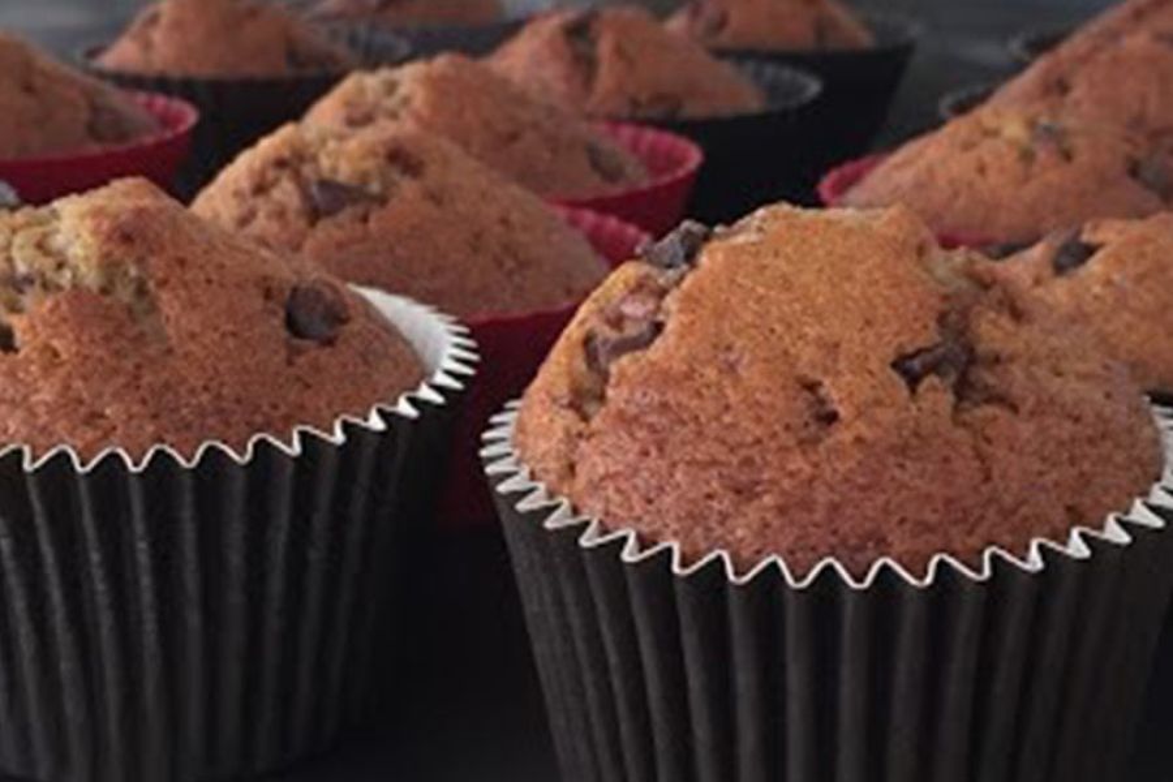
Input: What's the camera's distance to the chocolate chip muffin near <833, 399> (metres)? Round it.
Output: 0.40 metres
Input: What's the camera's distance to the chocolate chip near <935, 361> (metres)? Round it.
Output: 0.41 metres
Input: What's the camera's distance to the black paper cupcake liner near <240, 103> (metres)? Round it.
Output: 0.68 metres
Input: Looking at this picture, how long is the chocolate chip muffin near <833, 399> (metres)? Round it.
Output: 0.07 metres
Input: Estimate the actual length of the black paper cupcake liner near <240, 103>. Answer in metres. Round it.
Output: 0.06 metres
